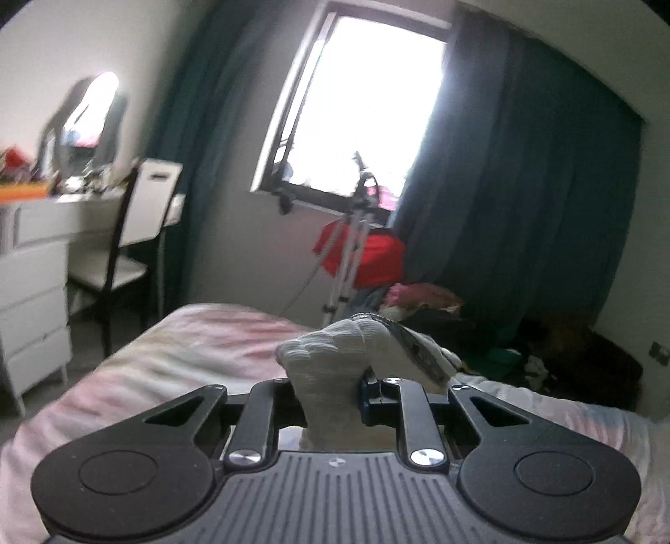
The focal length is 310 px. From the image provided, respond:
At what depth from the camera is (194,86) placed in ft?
4.706

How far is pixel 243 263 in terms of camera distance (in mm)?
1805

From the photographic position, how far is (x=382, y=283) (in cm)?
144.0

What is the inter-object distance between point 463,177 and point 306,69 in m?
1.158

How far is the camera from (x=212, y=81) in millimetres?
1446

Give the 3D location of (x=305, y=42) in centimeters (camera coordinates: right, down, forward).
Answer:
(-20.7, -152.3, 145.6)

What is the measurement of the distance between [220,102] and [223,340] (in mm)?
1676

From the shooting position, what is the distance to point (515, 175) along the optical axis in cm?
143.7

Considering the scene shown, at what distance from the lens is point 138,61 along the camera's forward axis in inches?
44.04

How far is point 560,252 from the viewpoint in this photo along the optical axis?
151.2cm

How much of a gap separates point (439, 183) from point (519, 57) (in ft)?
3.405

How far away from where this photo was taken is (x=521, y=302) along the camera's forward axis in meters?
1.592

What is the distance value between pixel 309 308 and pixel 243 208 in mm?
715

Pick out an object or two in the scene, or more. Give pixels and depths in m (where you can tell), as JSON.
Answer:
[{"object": "bed", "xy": [188, 347], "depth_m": 0.463}, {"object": "dark patterned band", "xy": [414, 347]}, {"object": "white dresser", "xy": [29, 293]}, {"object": "tripod", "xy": [351, 251]}, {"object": "white ribbed garment", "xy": [335, 355]}, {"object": "red cloth", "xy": [377, 255], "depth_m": 1.354}]

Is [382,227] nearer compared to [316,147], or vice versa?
[382,227]

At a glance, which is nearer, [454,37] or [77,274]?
[77,274]

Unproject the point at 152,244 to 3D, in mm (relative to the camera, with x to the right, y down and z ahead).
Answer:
(-965, -230, 1386)

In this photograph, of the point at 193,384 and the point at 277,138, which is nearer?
the point at 193,384
